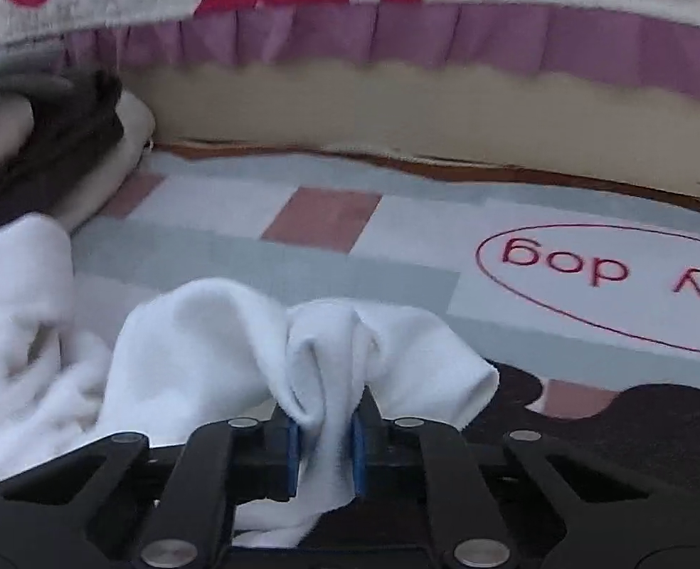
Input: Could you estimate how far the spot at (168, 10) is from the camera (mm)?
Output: ~398 mm
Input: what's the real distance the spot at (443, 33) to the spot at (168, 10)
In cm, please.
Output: ~24.0 cm
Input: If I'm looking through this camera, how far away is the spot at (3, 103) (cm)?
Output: ~31.5 cm
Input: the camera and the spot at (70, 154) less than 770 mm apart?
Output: yes
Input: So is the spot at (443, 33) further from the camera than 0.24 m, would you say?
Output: yes
